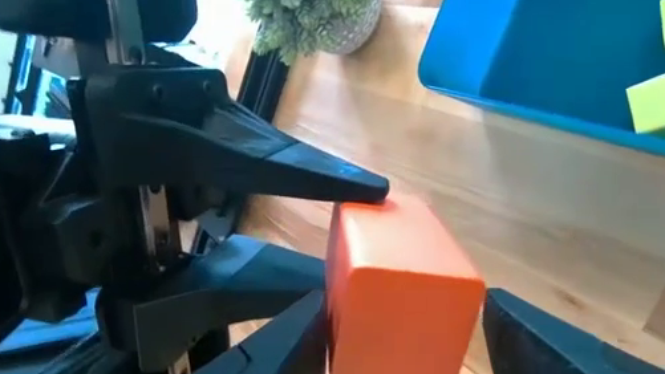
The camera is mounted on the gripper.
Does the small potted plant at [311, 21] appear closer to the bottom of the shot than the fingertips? No.
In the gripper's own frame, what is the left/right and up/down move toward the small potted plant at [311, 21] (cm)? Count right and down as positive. [-6.2, -9.7]
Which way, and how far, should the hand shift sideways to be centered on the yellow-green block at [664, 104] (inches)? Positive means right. 5.9
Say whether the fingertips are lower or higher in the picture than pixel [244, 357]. Higher.
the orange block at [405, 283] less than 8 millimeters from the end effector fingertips No.
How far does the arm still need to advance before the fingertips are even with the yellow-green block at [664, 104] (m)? 0.148
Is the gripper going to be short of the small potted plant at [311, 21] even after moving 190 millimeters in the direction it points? Yes.
